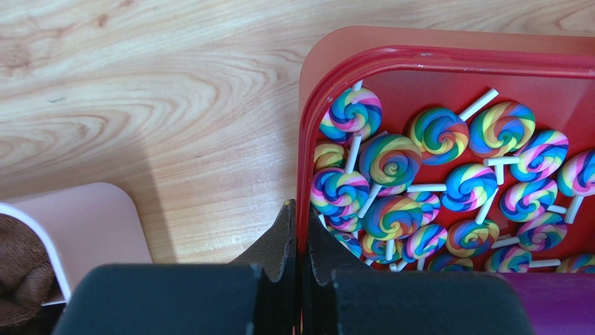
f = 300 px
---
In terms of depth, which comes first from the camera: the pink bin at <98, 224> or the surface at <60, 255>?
The surface at <60, 255>
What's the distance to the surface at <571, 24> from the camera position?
19.0 cm
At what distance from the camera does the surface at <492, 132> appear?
13.6 cm
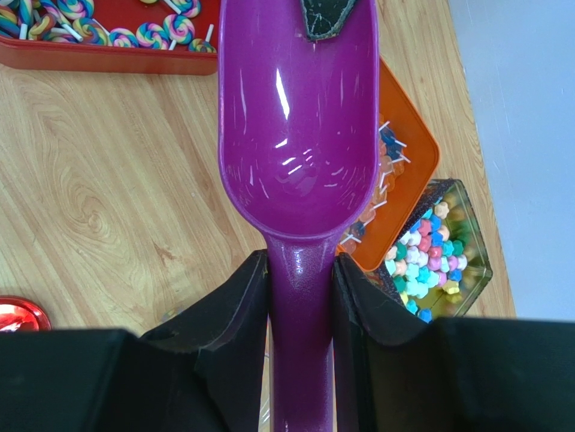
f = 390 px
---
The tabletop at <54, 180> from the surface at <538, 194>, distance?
61.7 cm
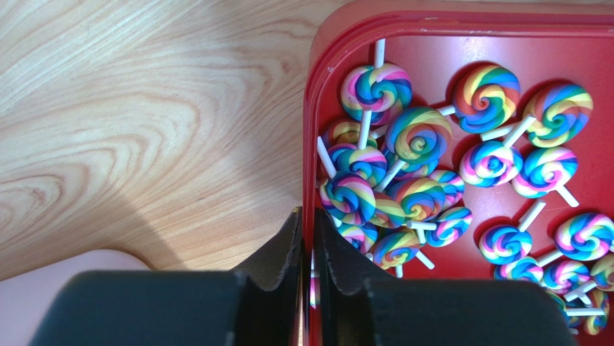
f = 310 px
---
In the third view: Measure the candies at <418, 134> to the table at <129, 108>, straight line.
12.6 cm
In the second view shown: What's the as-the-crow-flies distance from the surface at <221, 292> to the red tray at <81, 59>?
25.5 cm
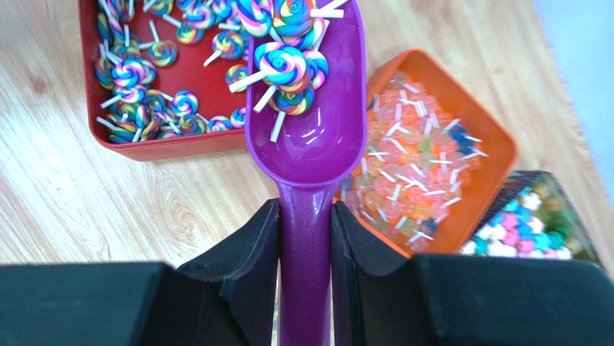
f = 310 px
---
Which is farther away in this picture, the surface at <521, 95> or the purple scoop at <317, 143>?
The surface at <521, 95>
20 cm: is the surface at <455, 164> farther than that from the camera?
Yes
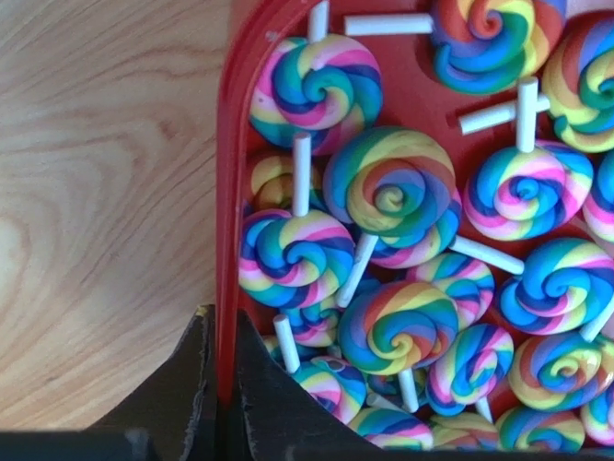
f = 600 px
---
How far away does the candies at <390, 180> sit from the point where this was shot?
12.9 cm
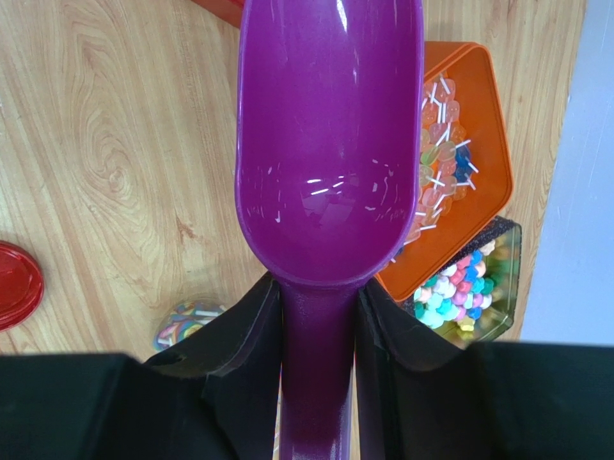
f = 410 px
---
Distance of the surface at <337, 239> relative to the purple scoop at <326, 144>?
2.4 cm
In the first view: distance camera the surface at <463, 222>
15.9 cm
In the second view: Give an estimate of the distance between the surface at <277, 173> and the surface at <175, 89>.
24.6 cm
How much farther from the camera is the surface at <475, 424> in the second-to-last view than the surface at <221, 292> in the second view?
6.4 cm
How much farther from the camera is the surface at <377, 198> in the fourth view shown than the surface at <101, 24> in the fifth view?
25.0 cm
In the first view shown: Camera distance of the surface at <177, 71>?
20.8 cm
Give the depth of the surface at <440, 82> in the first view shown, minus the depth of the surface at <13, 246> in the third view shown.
-5.8 cm
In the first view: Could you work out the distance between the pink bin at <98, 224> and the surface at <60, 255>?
3.5 cm
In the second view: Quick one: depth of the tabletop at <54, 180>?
30.4 cm
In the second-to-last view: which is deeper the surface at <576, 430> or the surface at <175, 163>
The surface at <576, 430>
